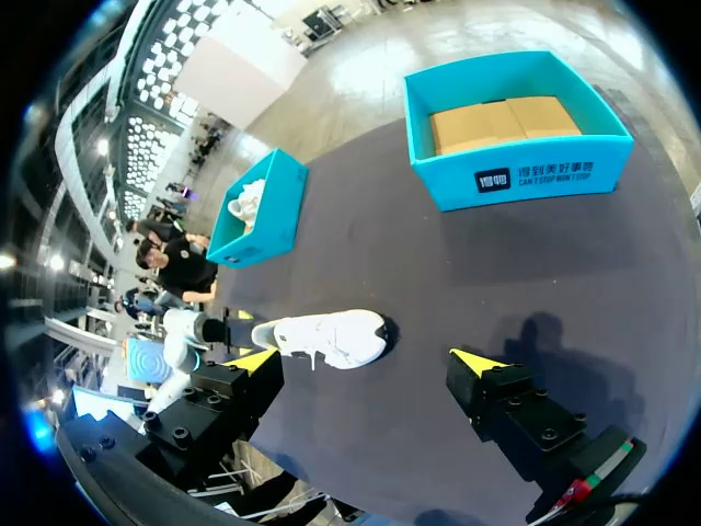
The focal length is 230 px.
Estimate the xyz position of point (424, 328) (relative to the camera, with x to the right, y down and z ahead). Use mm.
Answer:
(98, 98, 369)

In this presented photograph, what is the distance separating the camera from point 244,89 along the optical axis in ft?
12.057

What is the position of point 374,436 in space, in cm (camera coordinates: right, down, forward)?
(1.5, 31.6, 35.3)

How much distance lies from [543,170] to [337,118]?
2663 mm

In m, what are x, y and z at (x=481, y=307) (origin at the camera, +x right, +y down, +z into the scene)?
(0.180, 0.059, 0.325)

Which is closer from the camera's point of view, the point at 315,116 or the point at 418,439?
the point at 418,439

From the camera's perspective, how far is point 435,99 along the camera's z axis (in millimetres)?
421

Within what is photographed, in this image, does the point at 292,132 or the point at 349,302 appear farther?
the point at 292,132

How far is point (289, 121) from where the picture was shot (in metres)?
3.085

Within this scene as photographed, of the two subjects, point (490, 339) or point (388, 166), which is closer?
point (490, 339)

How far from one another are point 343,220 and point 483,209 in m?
0.318

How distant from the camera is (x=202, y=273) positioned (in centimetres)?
149.2

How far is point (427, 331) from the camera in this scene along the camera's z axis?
36.4 centimetres

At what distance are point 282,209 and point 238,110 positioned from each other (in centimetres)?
612.2

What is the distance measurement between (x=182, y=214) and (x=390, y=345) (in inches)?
301.43

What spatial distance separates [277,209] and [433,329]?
19.35 inches

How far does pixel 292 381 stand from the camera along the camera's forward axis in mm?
499

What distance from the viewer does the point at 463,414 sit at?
0.287m

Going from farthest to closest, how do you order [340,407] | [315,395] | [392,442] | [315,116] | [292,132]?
[292,132] → [315,116] → [315,395] → [340,407] → [392,442]

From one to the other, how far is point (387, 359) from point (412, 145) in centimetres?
35.8

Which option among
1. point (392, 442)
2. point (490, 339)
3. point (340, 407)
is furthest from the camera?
point (340, 407)

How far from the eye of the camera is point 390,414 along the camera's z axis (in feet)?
1.156

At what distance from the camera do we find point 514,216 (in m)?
0.325
